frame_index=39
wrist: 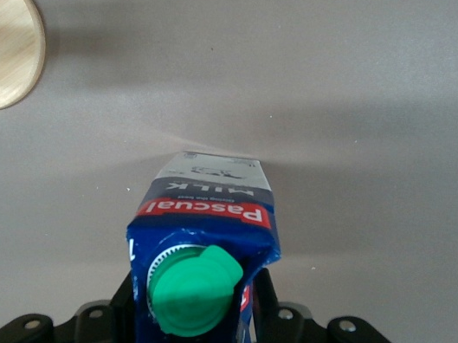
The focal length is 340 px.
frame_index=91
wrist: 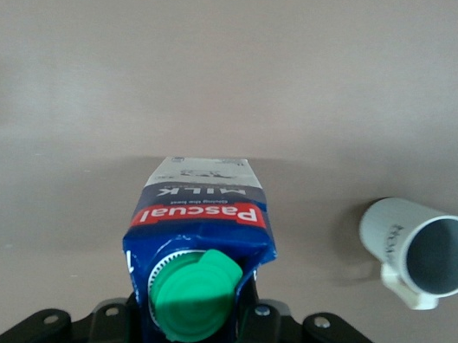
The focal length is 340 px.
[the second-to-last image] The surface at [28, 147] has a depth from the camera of 12 inches.
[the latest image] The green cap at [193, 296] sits 5 inches from the camera.
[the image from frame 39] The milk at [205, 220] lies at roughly 5 inches from the camera.
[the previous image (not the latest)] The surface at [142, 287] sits 5 inches from the camera.
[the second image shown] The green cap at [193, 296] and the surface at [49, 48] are 14 inches apart.
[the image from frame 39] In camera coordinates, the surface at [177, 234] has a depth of 5 inches.
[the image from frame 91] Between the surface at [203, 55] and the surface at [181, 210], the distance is 11 inches.
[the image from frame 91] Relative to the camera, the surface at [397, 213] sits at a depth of 14 inches.
